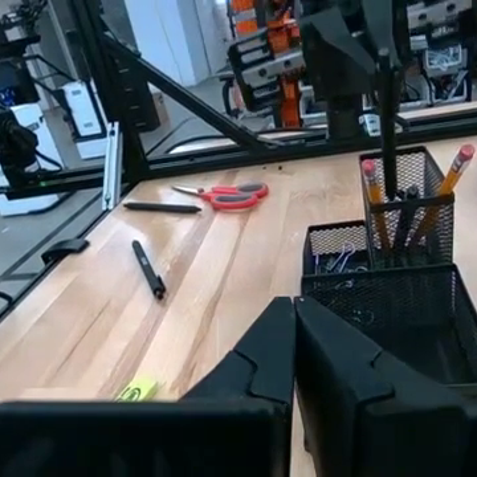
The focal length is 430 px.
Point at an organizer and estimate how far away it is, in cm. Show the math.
Location: (410, 223)
Edge pixels: (366, 211), (453, 203)
Apparent span = √((453 - 366)² + (211 - 203)²) = 87 px
Real span ≈ 5.5 cm
Distance from the camera = focal length × real span / apparent span = 430 × 5.5 / 87 = 27.2 cm
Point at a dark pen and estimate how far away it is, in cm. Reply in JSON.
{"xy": [154, 278], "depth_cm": 44.1}
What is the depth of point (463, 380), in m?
0.263
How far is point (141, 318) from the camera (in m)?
0.397
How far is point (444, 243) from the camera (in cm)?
29.5
